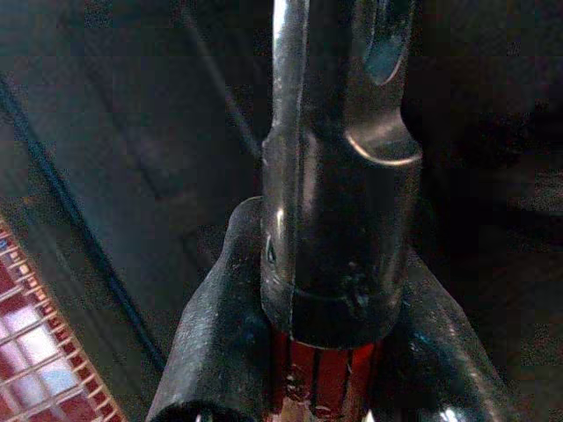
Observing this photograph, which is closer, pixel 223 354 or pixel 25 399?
pixel 223 354

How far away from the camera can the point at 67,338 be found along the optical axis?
459 millimetres

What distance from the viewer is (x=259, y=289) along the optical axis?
2.59 inches

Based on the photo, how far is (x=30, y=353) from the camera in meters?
0.458

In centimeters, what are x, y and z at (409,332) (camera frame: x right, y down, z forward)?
(2.2, 2.1, 6.1)

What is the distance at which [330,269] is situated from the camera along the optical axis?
0.055 metres

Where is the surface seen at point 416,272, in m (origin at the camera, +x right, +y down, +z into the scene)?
(0.026, 0.012, 0.069)

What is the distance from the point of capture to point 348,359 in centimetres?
6.2

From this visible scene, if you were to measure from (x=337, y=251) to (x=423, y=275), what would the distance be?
0.024m

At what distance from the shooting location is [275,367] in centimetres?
6.5

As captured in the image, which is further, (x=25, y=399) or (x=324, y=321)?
(x=25, y=399)

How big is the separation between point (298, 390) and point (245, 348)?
0.054ft

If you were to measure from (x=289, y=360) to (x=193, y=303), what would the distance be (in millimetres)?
20

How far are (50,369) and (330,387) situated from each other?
0.530m

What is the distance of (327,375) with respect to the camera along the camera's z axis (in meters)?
0.063

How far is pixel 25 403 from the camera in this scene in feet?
1.531

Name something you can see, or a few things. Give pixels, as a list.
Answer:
- broom handle (339, 219)
